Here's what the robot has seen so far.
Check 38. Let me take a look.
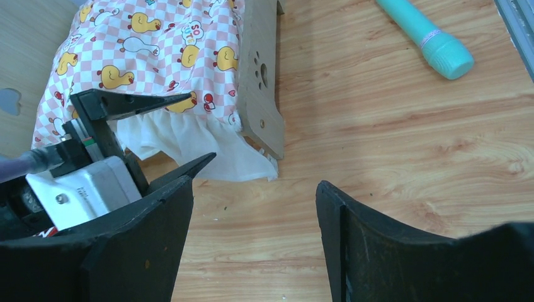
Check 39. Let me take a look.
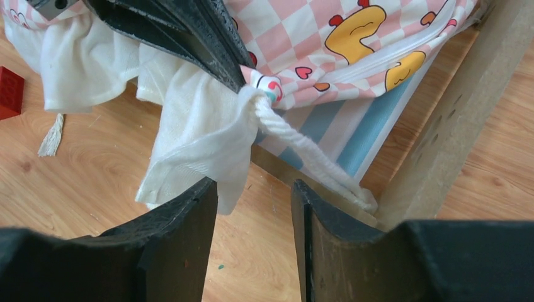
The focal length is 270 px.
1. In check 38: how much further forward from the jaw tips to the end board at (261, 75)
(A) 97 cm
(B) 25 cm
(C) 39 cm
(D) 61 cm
(B) 25 cm
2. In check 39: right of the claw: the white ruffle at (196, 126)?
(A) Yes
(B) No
(B) No
